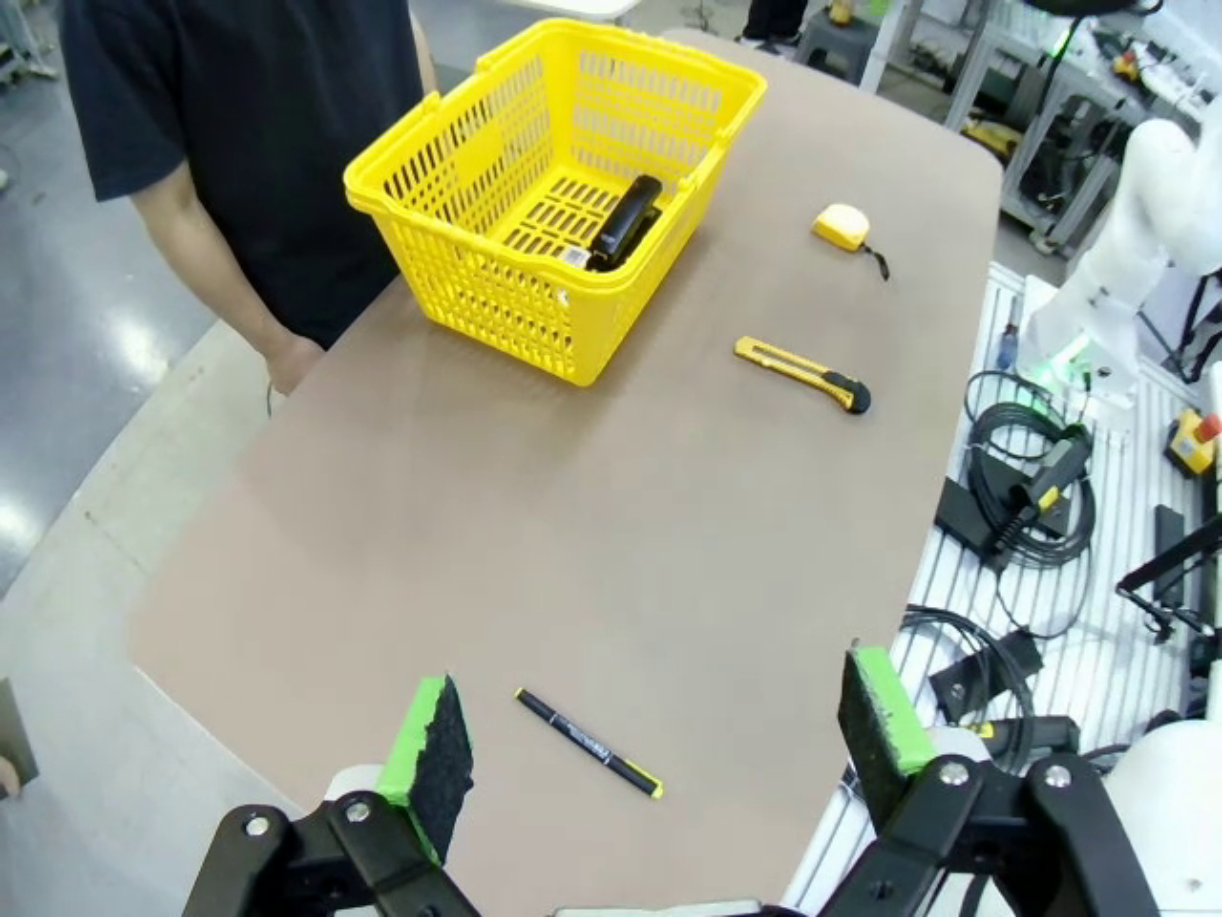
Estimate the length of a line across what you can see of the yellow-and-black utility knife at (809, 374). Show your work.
True size ≈ 14.4 cm
Edge pixels: (739, 339), (869, 404)
Apparent size = √((869 - 739)² + (404 - 339)²) = 145 px
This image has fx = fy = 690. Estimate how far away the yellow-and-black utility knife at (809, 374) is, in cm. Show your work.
Depth = focal length × true size / apparent size = 690 × 14.4 / 145 = 68.5 cm
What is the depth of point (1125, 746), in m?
0.60
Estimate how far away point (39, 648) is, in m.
1.27
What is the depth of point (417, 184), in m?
0.57
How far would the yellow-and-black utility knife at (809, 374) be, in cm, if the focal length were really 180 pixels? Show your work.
Depth = focal length × true size / apparent size = 180 × 14.4 / 145 = 17.9 cm
